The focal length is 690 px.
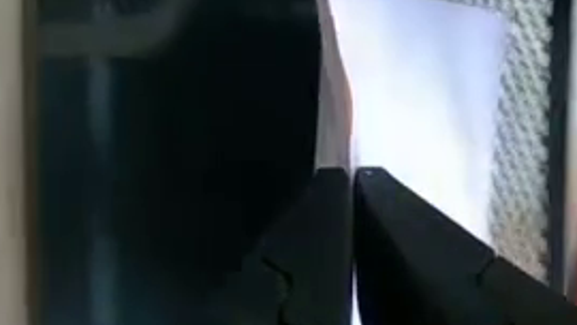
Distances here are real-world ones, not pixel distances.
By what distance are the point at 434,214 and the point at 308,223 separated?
0.016 meters

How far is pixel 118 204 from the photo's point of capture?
135mm

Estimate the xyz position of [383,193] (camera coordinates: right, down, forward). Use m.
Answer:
(0.013, 0.004, 0.093)

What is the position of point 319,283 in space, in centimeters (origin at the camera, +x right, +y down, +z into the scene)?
(0.3, 1.2, 6.9)

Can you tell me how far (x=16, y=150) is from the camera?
126 mm

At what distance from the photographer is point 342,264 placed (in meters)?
0.074

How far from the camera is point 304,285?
2.73 inches

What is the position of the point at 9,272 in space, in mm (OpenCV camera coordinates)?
(-51, 20, 128)

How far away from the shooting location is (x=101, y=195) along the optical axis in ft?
0.440

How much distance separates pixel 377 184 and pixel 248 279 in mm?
32

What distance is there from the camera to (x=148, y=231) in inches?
5.52

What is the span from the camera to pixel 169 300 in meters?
0.146

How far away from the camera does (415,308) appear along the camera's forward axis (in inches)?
2.75

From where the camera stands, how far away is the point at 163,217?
0.141 metres
